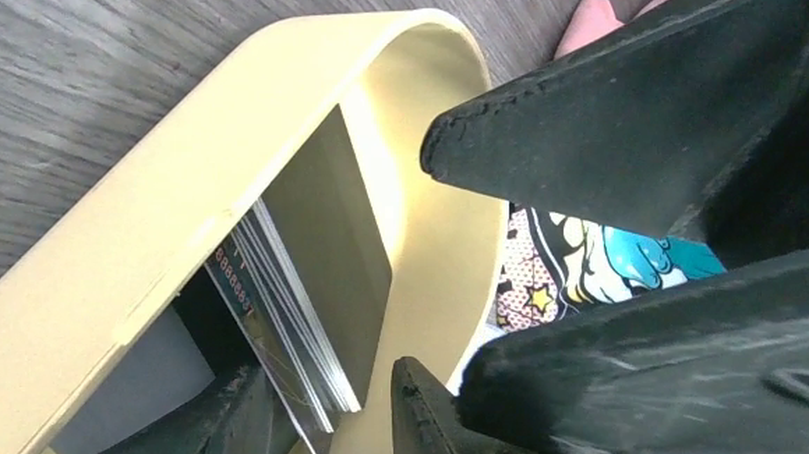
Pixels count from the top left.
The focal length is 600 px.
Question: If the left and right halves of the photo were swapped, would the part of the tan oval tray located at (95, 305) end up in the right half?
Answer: yes

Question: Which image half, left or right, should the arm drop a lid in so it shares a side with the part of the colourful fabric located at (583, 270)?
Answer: right

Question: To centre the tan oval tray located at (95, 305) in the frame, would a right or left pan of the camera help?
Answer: left

